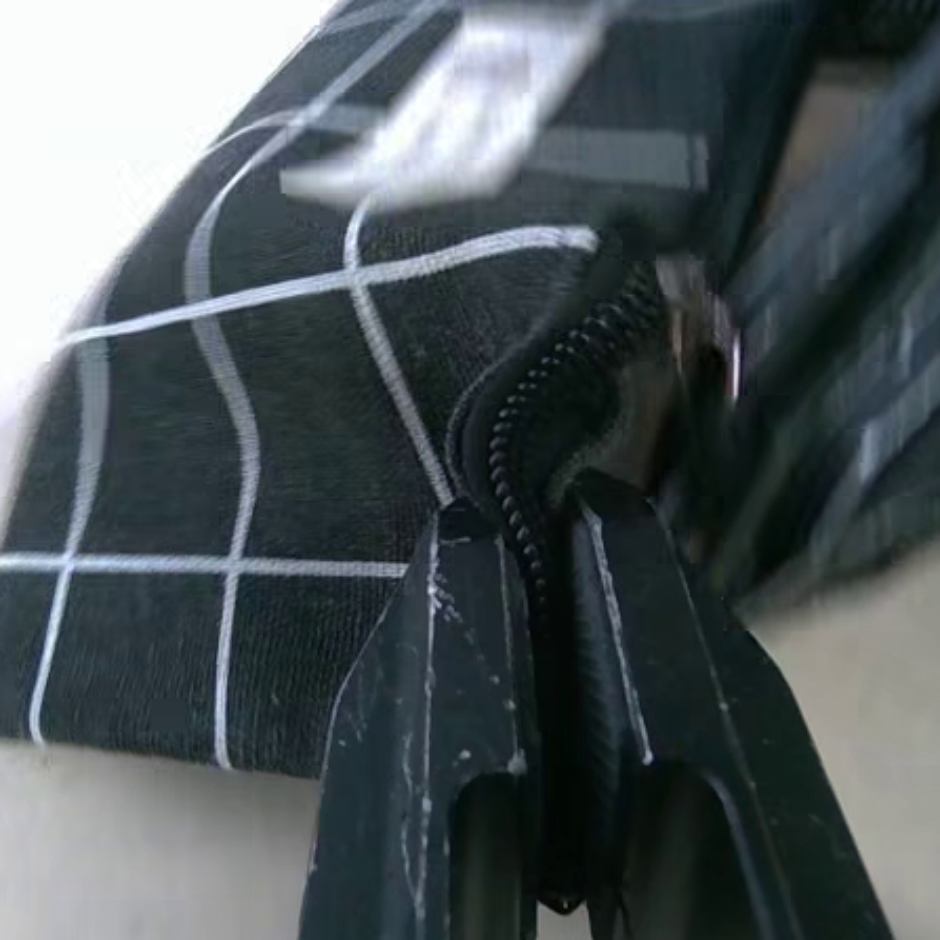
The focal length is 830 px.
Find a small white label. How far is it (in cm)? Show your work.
Location: (512, 57)
Edges: (366, 201), (582, 19)
Size in the image = √((582 − 366)² + (201 − 19)²) = 282 px
Real size ≈ 4.1 cm
Depth = focal length × real size / size in the image = 830 × 4.1 / 282 = 12.1 cm
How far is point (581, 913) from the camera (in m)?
0.101
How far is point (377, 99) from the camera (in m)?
0.132
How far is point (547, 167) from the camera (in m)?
0.111
